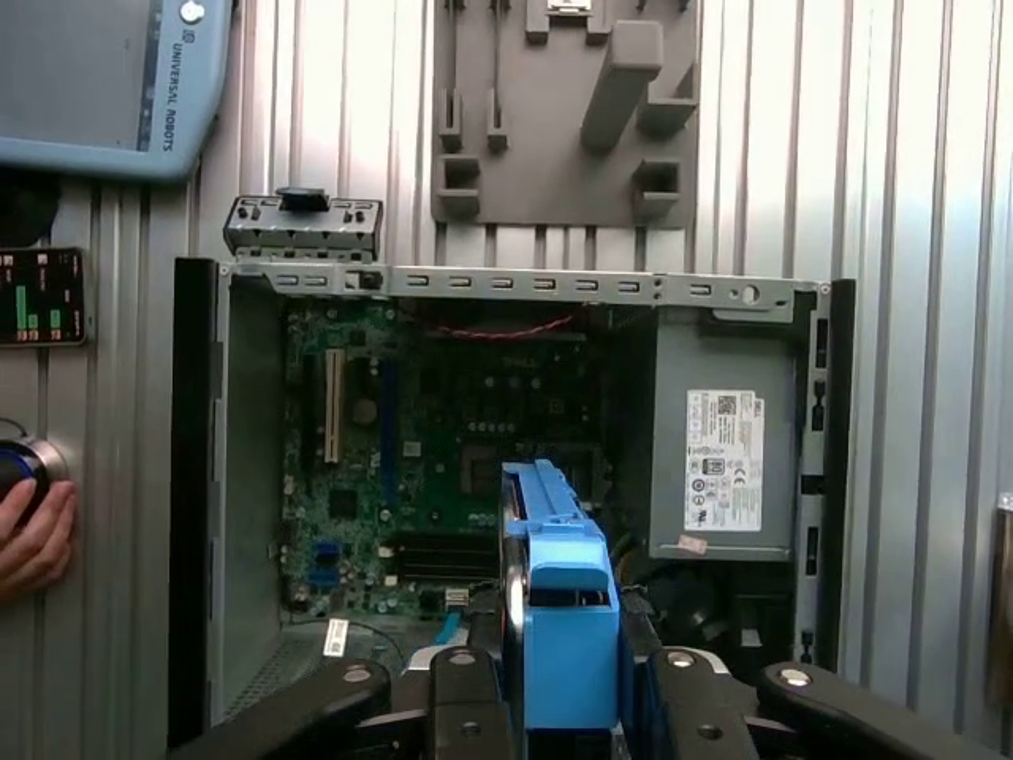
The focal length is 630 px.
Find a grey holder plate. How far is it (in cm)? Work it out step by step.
Pixel: (586, 141)
Edge pixels: (434, 109), (695, 114)
Apparent span = √((695 - 434)² + (114 - 109)²) = 261 px
Physical span ≈ 19.6 cm
Depth = focal length · physical span / apparent span = 630 · 19.6 / 261 = 47.3 cm
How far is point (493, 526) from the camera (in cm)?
48.5
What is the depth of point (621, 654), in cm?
13.4
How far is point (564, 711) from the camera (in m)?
0.13
